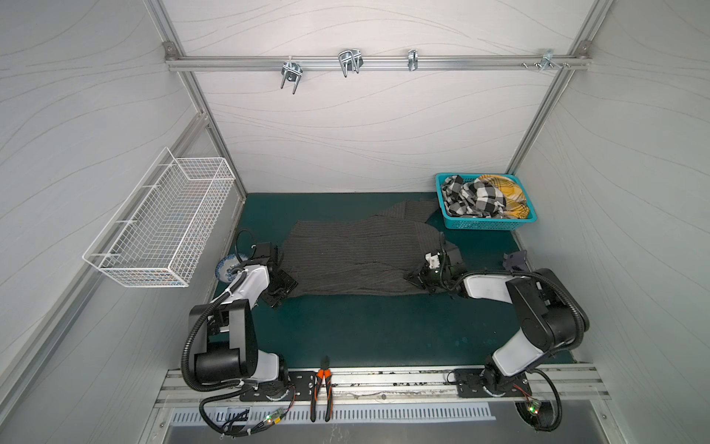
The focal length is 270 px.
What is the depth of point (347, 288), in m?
0.93
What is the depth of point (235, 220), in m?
1.21
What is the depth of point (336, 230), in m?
1.11
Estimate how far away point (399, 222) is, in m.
1.12
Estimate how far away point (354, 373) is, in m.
0.78
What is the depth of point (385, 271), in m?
0.96
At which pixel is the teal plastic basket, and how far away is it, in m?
(454, 222), 1.057 m
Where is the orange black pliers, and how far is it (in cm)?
(324, 373), 76.3 cm
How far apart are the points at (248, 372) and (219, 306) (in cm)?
12.1
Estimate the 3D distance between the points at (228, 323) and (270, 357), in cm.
20.9
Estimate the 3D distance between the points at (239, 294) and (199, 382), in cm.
14.3
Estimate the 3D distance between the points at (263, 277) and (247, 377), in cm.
22.5
